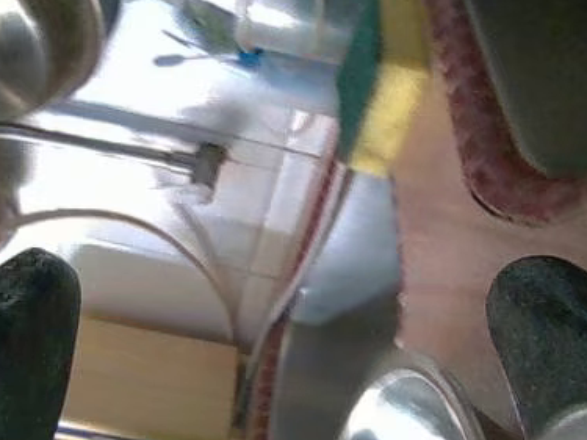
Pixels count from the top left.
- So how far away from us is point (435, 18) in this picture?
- roughly 0.328 metres
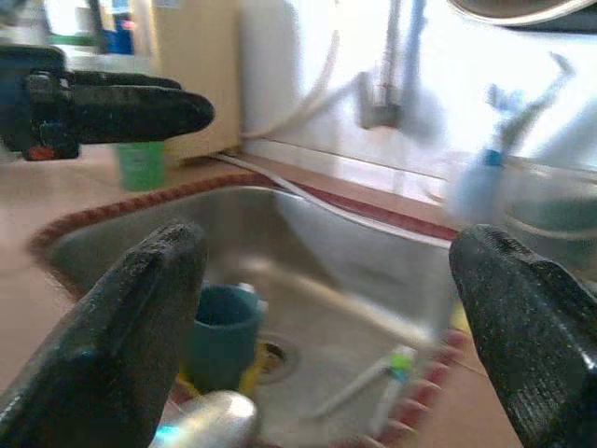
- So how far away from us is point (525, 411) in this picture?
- roughly 0.070 metres
